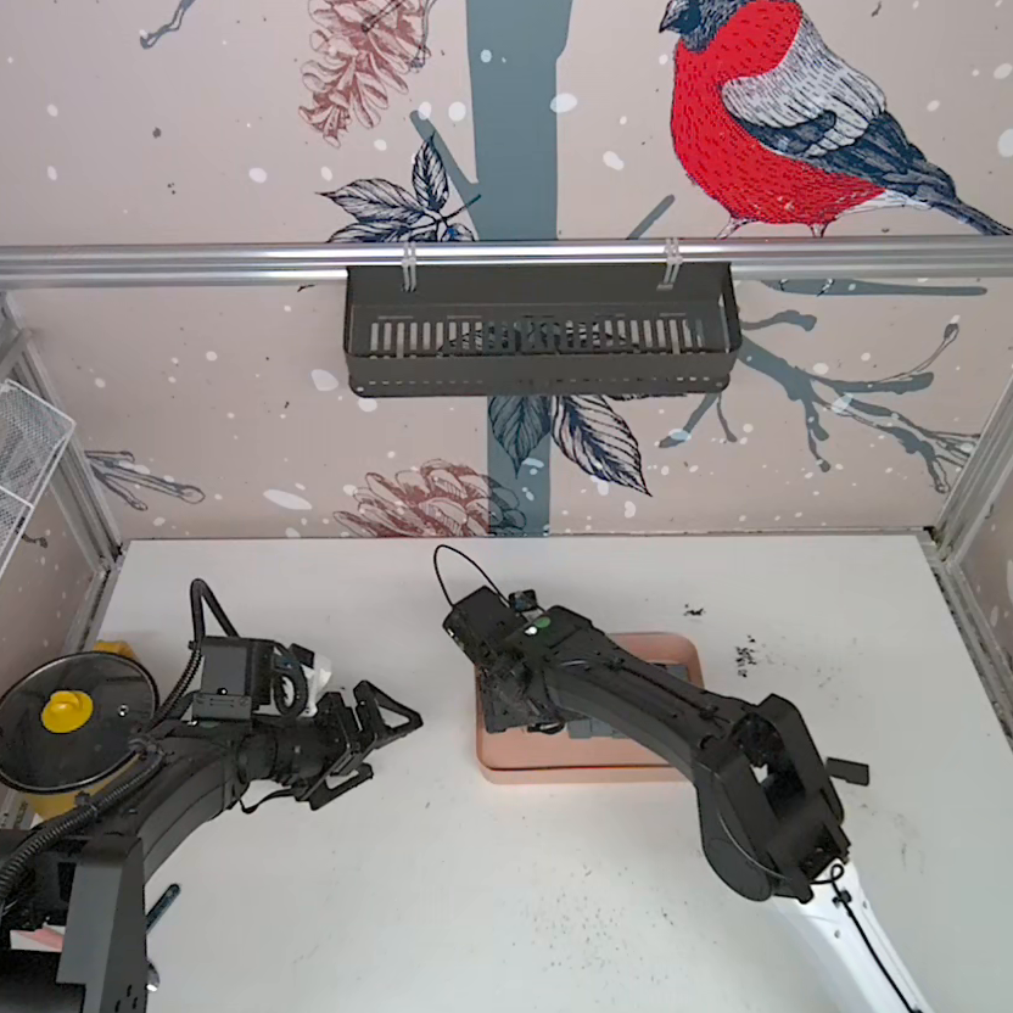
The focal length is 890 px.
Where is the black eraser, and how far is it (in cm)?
(844, 770), 100.2 cm
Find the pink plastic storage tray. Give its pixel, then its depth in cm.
(539, 755), 100.2 cm
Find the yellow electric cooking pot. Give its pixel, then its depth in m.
(61, 726), 0.885 m
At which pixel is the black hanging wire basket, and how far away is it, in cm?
(445, 337), 107.6 cm
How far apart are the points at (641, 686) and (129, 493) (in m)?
0.828
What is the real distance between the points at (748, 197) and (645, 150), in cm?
12.2
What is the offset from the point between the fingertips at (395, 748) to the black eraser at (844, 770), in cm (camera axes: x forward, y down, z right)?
9.7, 3.9, 49.9
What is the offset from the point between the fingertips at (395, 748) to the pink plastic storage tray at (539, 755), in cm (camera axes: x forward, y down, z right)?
9.7, 2.3, 15.5
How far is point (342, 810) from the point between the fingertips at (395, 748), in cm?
8.1
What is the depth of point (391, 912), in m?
0.897
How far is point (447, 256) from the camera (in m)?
0.960
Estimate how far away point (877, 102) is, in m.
0.855
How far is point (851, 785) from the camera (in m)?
0.981
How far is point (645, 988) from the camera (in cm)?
85.3
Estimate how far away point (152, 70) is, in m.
0.828
